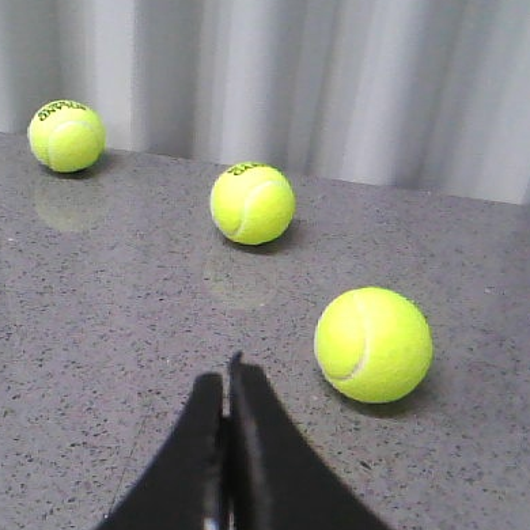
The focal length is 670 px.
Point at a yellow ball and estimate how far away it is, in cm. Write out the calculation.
Position in the image: (373, 340)
Opposite edges: (320, 318), (425, 371)
Apparent span = sqrt((425 - 320)^2 + (371 - 318)^2) = 118 px
True span ≈ 6.5 cm
Distance from the camera = focal length * true span / apparent span = 670 * 6.5 / 118 = 36.9 cm
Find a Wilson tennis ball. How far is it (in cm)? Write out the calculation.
Position in the image: (64, 132)
Opposite edges: (27, 136), (105, 136)
Apparent span = 105 - 27 = 78 px
True span ≈ 6.9 cm
Distance from the camera = focal length * true span / apparent span = 670 * 6.9 / 78 = 59.3 cm
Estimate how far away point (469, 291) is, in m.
0.51
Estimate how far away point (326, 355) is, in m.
0.39
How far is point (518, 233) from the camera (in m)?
0.60
